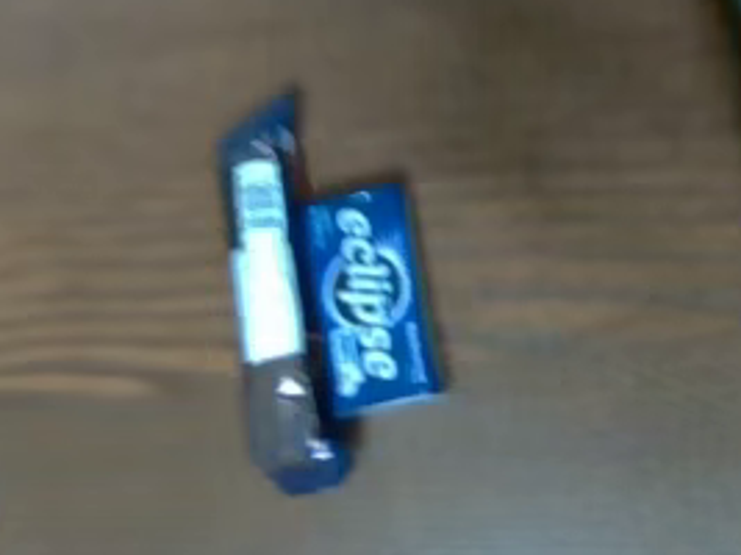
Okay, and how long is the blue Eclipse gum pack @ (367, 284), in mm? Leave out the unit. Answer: 76
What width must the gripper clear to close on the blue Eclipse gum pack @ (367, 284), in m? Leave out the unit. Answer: 0.04
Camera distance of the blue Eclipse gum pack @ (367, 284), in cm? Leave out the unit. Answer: 32
